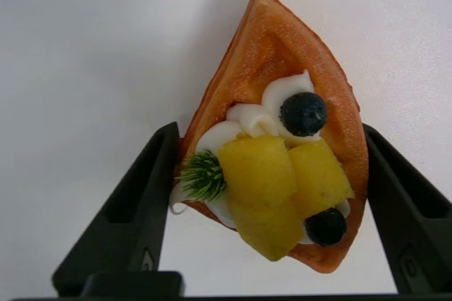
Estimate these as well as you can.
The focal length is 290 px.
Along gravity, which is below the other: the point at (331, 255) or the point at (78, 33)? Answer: the point at (78, 33)
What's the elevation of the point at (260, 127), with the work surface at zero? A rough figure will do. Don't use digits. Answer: forty-seven millimetres
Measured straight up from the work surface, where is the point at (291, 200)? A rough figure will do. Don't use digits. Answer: fifty-six millimetres
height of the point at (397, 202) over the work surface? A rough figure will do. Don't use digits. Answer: fifty-four millimetres
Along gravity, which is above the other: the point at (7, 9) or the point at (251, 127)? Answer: the point at (251, 127)
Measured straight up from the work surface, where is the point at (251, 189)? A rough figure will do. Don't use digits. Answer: fifty-eight millimetres
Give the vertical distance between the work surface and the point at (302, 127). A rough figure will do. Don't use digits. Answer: fifty-two millimetres
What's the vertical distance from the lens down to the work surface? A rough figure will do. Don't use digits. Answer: one hundred twenty-six millimetres
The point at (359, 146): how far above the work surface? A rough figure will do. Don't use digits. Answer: thirty-nine millimetres
